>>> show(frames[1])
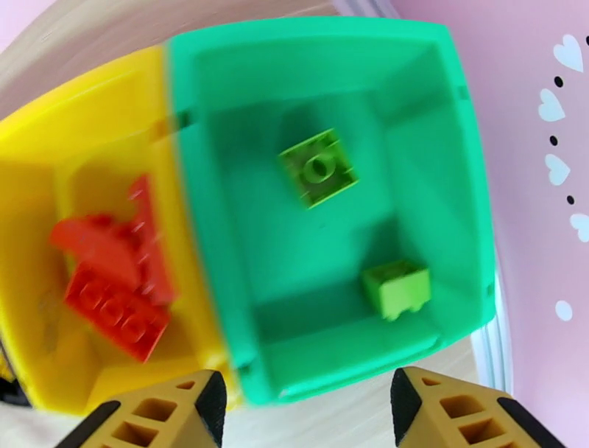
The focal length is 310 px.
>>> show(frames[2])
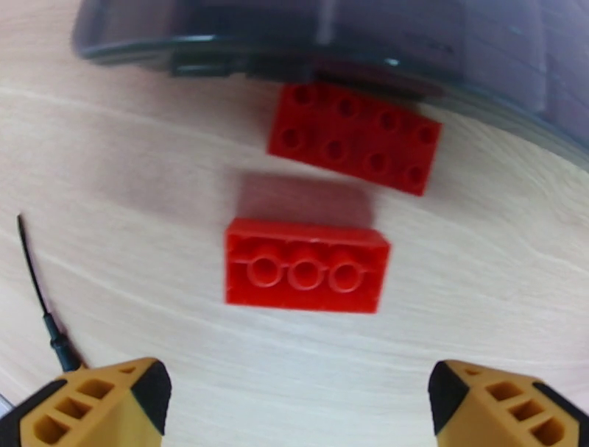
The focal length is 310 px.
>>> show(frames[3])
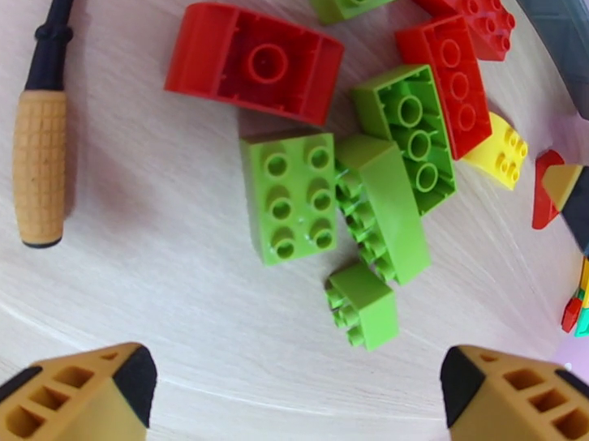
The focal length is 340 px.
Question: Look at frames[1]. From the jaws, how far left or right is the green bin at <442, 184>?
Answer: right: 2.6in

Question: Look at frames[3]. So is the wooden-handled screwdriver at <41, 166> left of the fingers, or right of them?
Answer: left

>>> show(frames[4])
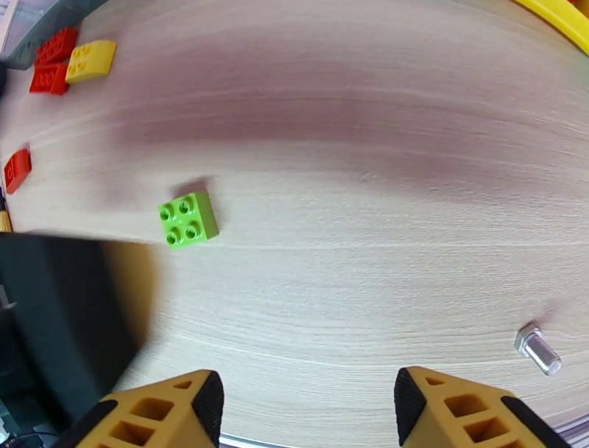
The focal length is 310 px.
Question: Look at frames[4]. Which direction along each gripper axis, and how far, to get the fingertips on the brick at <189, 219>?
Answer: left: 2.9in, then up: 0.2in, then forward: 4.5in

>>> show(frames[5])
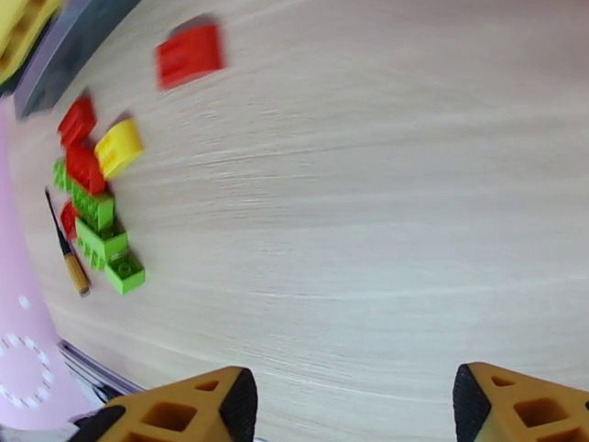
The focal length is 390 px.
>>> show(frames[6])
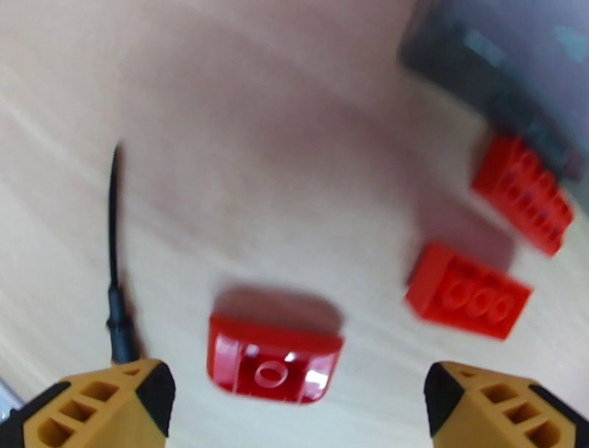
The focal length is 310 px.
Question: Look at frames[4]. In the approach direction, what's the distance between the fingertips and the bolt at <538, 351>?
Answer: roughly 1.7in

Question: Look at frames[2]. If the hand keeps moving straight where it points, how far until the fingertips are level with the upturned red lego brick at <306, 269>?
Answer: roughly 1.8in

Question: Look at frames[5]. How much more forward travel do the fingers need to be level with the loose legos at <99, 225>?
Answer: roughly 8.3in

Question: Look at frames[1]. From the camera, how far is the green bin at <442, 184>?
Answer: roughly 5.4in

